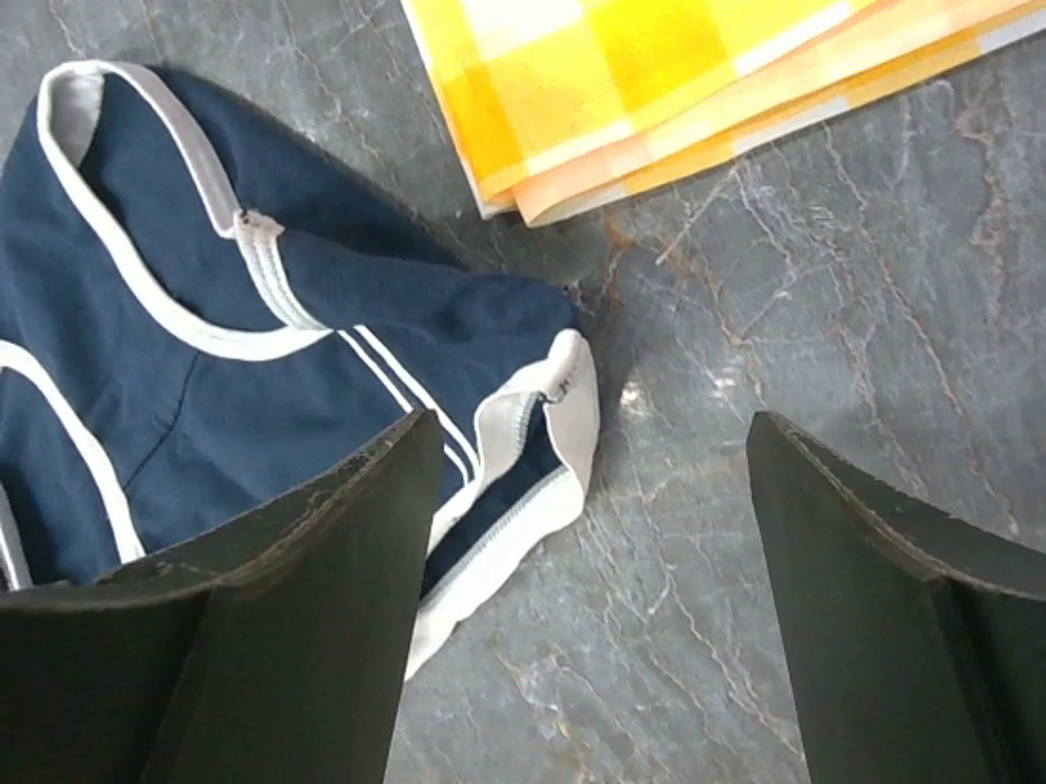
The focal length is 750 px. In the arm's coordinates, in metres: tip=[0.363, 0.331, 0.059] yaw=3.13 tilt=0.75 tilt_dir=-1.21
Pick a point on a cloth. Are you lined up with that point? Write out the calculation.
Cloth: pixel (213, 352)
Where the gripper would land if lowered vertically: (651, 382)
Error right in the picture ≈ -0.143 m
Error up in the picture ≈ -0.001 m
Picture right, in the arm's axes = (cos(yaw), sin(yaw)) = (cos(3.13), sin(3.13)) = (-1.000, 0.012)
Picture up, in the arm's axes = (-sin(yaw), cos(yaw)) = (-0.012, -1.000)
Move = error right × picture right + error up × picture up = -0.143 × (-1.000, 0.012) + (-0.001) × (-0.012, -1.000) = (0.143, -0.001) m
Goal = tip + move = (0.363, 0.331) + (0.143, -0.001) = (0.506, 0.330) m
Length of the move = √(0.143² + (-0.001)²) = 0.143 m
Lined up (within 0.02 m)? 0.143 ≥ 0.02, so no
